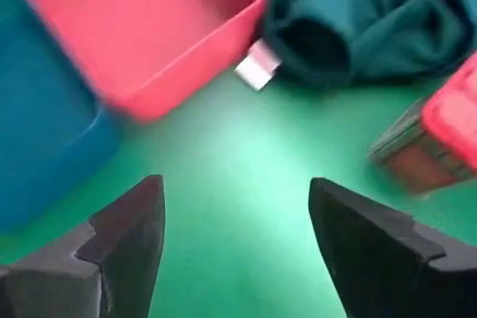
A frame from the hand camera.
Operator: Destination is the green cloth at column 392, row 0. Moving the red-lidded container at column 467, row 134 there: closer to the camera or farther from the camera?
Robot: farther
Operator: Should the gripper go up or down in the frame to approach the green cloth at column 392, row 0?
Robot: up
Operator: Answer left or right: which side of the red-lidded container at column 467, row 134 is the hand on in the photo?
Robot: left
